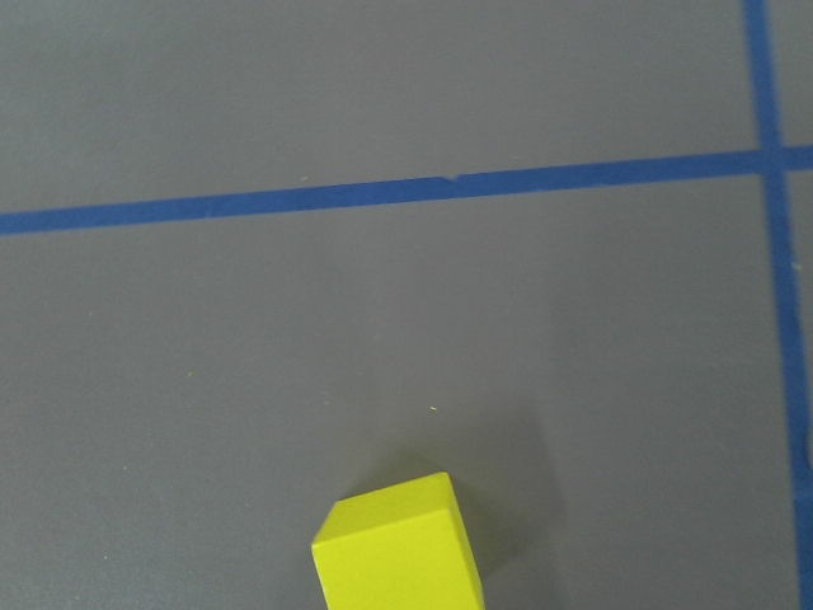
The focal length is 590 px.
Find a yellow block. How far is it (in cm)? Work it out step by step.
Location: (390, 549)
Opposite edges: (321, 580), (466, 539)
Span in the image = sqrt((466 - 321)^2 + (580 - 539)^2) = 151 px
Physical span ≈ 5.8 cm
Depth = focal length * physical span / span in the image = 590 * 5.8 / 151 = 22.7 cm
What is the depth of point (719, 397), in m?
0.257
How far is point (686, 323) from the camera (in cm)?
25.8
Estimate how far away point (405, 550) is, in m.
0.222
